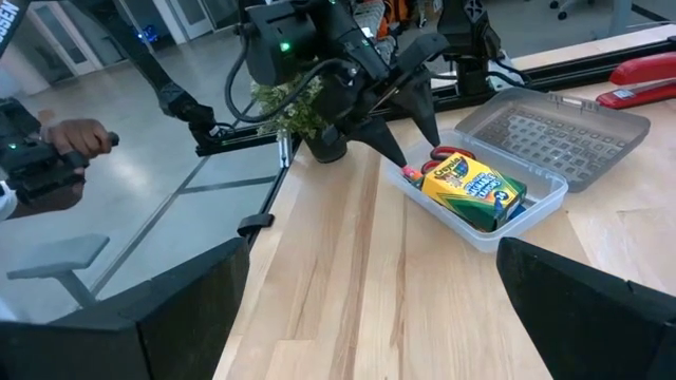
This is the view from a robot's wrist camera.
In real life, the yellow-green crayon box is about 10 cm long.
